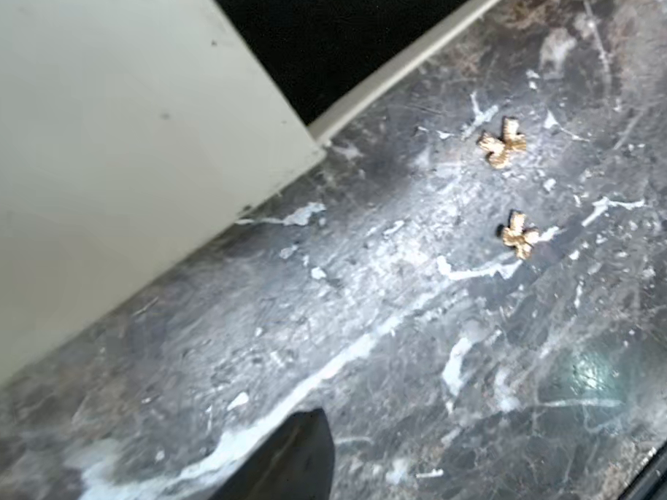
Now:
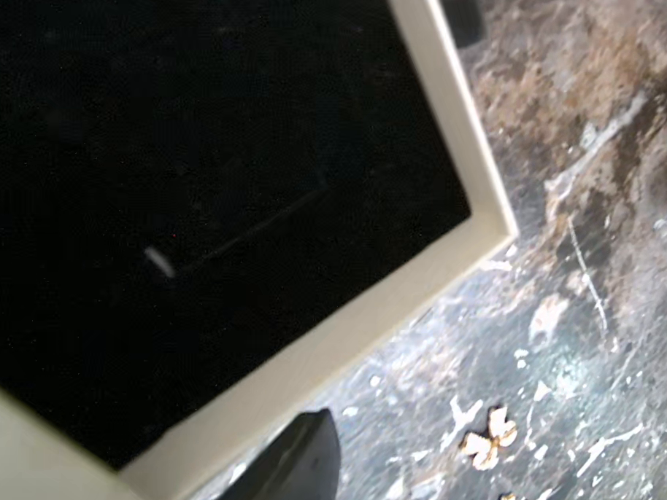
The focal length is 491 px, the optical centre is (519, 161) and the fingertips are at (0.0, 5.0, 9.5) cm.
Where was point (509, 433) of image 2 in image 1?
[520, 144]
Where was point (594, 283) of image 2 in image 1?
[599, 33]
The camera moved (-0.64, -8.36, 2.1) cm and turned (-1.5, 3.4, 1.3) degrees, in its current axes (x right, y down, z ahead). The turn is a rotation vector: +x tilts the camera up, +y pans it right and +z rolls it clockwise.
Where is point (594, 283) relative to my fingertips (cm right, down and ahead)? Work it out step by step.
Match in image 1: (599, 33)
Lens distortion: small
Corrected for the turn = (599, 33) rotated by (1.5, -3.4, -1.3) degrees = (567, 19)
Disparity in y = 19 - 283 = -264 px
Pixels from centre = 19 - 161 = -142 px
Depth = (focal length * move down - pixels from centre * move ahead) / disparity = (491 * (-8.36) - (-142) * 2.1) / (-264) = (-4104.76 - (-298.2)) / (-264) = -3806.56 / (-264) = 14.4 cm
Right of the camera: about 2.2 cm
Down from the camera: about 3.4 cm
From the fingertips = (right, down, depth) - fingertips = (2.2, 3.4, 14.4) - (0.0, 5.0, 9.5) = (2.2, -1.6, 4.9) cm
Would closing now pinch that exact spot? no
